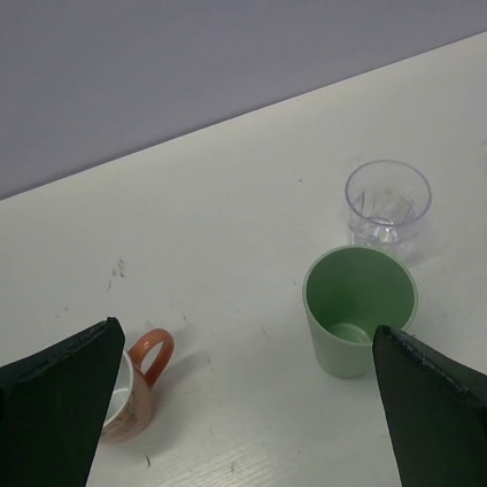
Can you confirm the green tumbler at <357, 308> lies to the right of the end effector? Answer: Yes
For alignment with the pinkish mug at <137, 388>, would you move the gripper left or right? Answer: Left
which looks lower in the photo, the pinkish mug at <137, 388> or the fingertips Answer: The pinkish mug at <137, 388>
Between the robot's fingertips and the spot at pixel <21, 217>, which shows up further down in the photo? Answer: The robot's fingertips
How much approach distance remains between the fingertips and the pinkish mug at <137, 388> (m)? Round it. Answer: 0.08 metres
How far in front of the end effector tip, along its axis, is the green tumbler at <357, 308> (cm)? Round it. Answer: 18 centimetres
